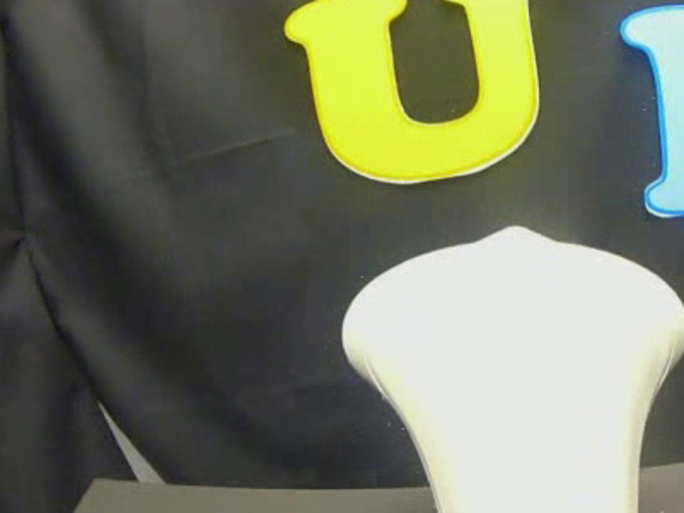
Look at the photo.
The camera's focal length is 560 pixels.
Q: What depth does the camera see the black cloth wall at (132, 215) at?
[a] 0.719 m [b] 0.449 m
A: a
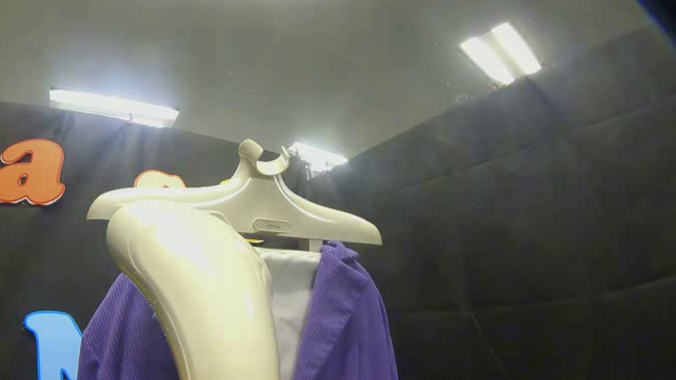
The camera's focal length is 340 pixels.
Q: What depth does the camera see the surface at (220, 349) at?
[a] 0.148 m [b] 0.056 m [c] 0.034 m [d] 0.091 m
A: d
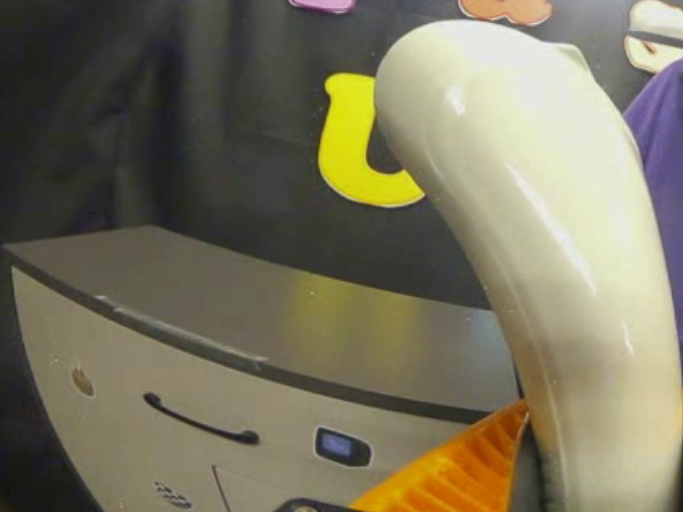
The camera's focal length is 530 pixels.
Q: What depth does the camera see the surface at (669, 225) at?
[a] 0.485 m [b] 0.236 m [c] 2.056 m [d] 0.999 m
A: a
